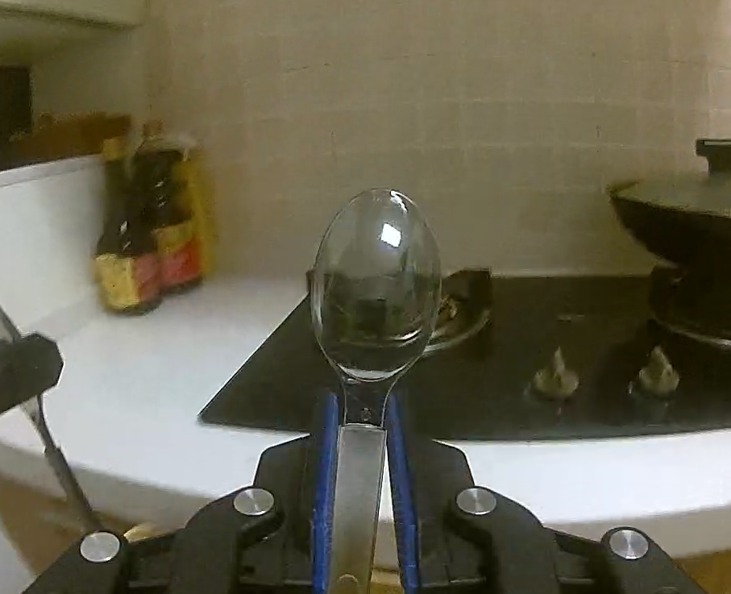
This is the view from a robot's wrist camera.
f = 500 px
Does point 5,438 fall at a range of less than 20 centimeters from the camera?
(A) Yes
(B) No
B
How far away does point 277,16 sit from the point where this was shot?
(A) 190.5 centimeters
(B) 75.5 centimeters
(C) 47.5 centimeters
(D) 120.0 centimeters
B
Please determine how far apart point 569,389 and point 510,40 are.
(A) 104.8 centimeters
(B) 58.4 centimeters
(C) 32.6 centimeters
B
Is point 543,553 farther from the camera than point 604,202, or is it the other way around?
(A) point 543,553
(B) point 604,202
B
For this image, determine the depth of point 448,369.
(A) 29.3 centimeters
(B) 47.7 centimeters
B
